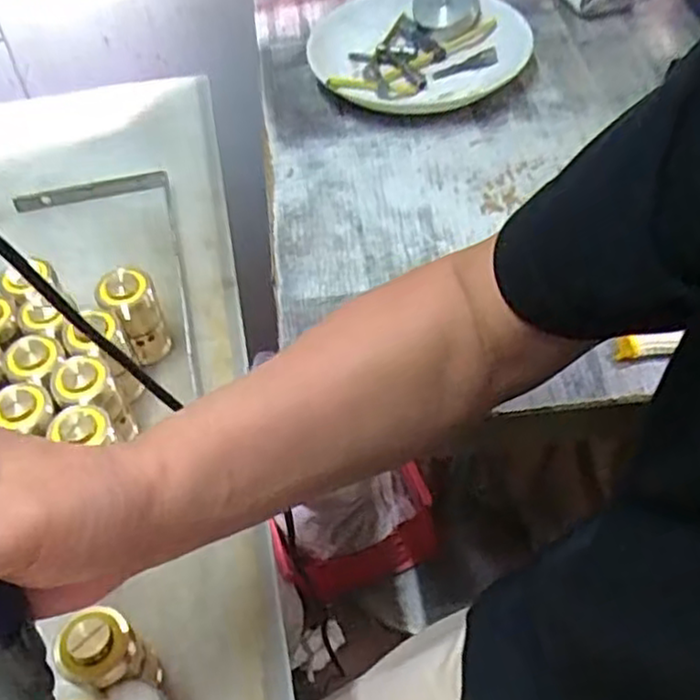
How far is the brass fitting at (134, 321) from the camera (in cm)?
50.8
